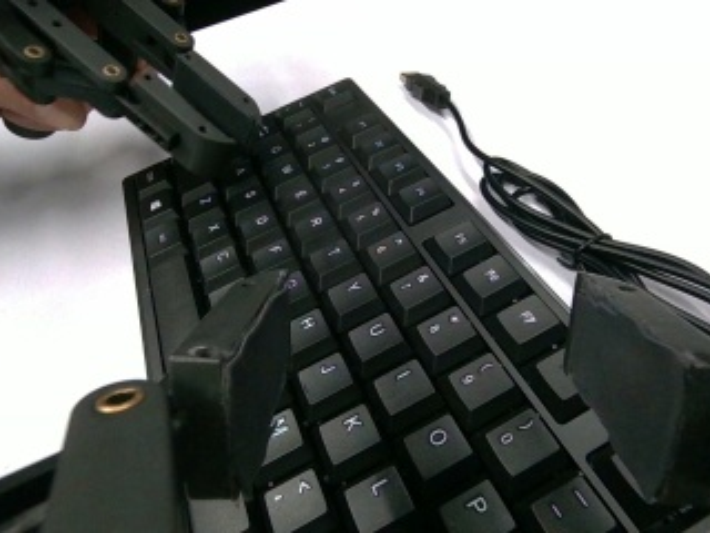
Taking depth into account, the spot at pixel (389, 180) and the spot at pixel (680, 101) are 15 centimetres apart.
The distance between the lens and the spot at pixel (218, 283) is 18 centimetres.
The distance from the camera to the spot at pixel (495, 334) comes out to 14 centimetres.
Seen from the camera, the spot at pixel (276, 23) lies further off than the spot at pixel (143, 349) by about 19 centimetres.
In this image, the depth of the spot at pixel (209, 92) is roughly 21 centimetres.
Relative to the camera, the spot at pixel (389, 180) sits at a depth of 19 centimetres.
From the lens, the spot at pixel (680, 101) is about 22 centimetres away.
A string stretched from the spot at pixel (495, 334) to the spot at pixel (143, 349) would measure 12 centimetres.
